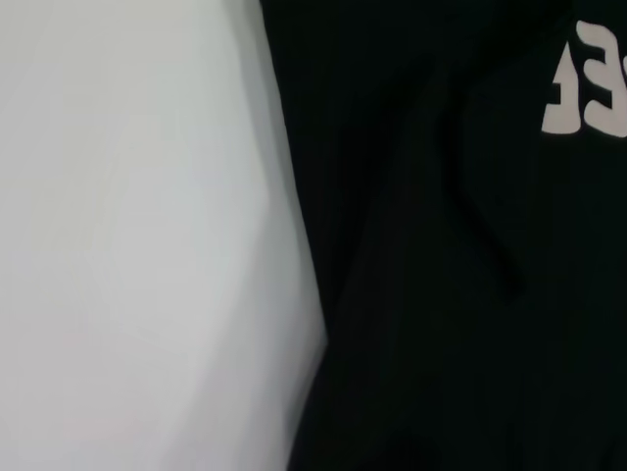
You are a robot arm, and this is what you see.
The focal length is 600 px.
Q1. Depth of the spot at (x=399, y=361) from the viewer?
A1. 7.4 in

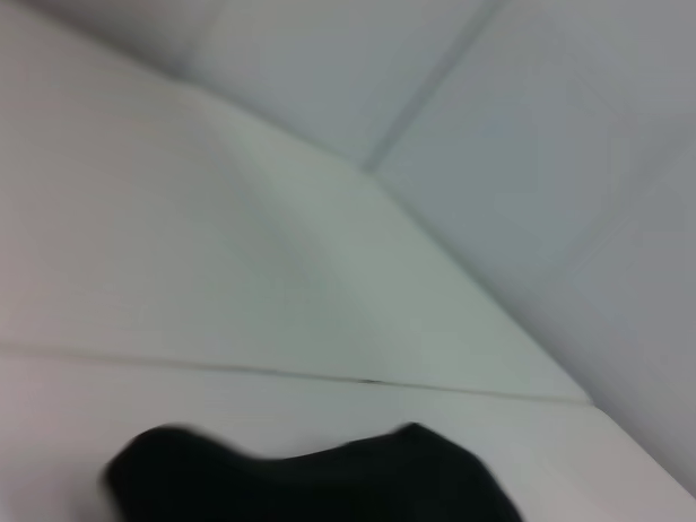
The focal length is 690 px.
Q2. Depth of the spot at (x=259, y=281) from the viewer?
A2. 21.3 in

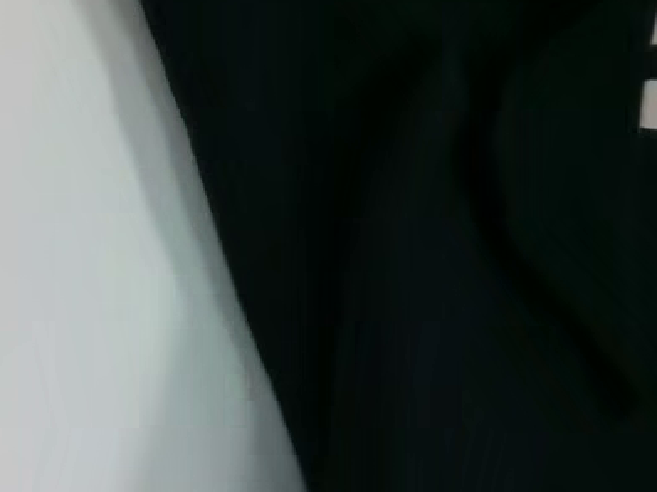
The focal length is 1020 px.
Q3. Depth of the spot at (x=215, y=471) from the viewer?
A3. 7.1 in

